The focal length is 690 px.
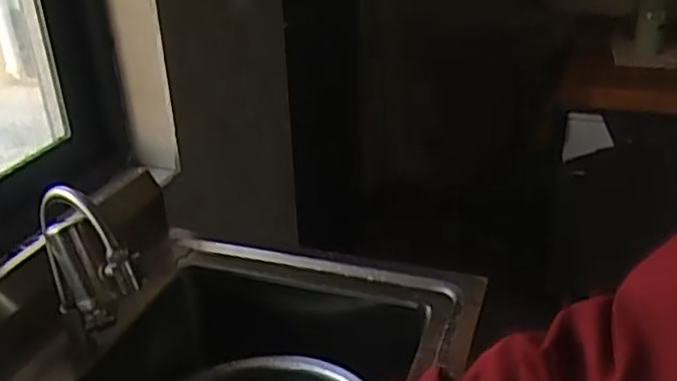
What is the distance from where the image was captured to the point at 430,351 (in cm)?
92.0

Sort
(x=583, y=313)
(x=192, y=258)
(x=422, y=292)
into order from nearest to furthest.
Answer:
(x=583, y=313)
(x=422, y=292)
(x=192, y=258)

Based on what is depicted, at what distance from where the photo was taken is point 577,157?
5.948ft

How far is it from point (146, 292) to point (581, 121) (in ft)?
3.982

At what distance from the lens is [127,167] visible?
1.338m

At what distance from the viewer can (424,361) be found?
0.894 m

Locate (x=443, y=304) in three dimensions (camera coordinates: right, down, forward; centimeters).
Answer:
(15.5, 16.8, 101.5)

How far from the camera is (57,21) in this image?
118.7cm

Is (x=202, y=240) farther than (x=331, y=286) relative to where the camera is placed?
Yes

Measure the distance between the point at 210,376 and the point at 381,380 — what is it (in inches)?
15.34

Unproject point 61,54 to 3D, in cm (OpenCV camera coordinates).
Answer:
(-48.8, -24.0, 121.5)

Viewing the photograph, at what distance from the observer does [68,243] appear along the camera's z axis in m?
0.779

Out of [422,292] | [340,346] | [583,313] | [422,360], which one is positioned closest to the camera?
[583,313]

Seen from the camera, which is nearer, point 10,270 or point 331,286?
point 10,270

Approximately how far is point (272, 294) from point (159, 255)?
0.669ft

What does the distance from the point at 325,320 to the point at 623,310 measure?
0.926m

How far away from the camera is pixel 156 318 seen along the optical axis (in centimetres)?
116.7

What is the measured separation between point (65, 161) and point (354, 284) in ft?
1.985

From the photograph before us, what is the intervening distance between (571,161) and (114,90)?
46.03 inches

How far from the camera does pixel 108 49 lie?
4.171 feet

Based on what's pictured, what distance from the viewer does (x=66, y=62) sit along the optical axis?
122.0cm

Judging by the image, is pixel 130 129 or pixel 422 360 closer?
pixel 422 360

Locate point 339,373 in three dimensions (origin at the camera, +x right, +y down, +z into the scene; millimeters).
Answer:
(1, 267, 1004)
